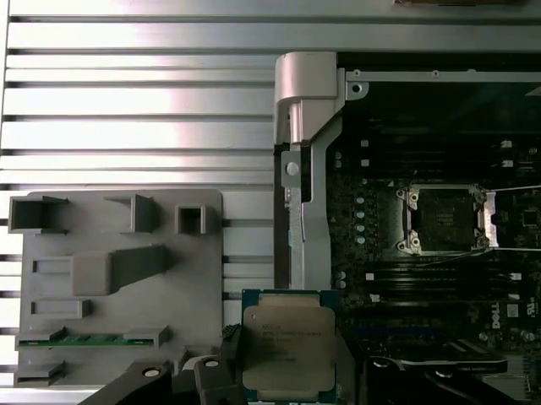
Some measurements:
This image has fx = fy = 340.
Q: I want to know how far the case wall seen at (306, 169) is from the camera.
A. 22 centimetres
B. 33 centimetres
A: A.
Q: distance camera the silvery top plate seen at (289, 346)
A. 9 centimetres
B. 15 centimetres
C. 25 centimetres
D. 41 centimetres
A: B.
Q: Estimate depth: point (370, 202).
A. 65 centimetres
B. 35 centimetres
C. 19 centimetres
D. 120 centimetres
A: B.
